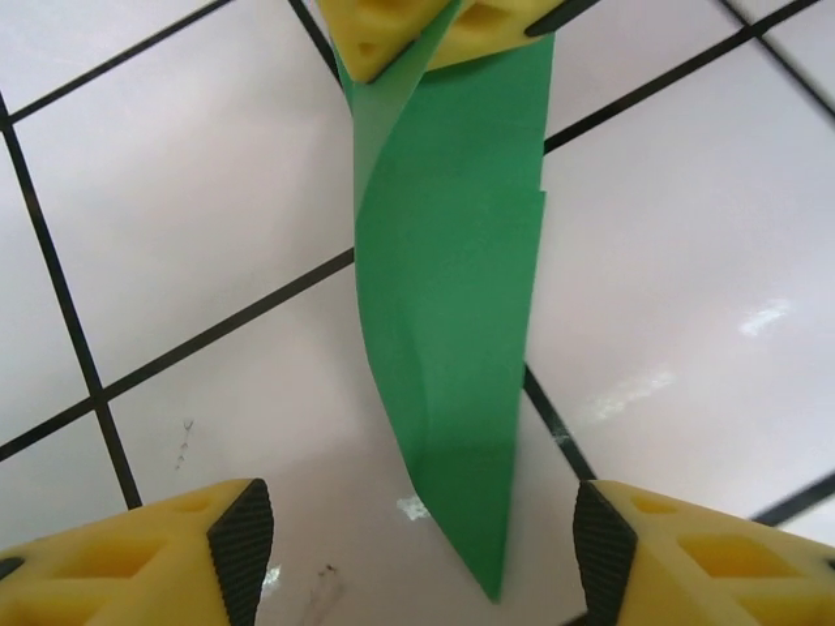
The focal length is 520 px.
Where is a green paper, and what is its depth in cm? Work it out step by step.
Pixel: (448, 140)
Opposite edges: (358, 293), (528, 302)
Span in pixels = √((528 - 358)² + (302 - 293)²) = 170 px
True span ≈ 4.3 cm
Distance from the camera = focal length · true span / span in pixels = 520 · 4.3 / 170 = 13.2 cm
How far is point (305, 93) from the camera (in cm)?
15.1
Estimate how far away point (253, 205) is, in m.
0.144
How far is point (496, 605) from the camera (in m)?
0.111
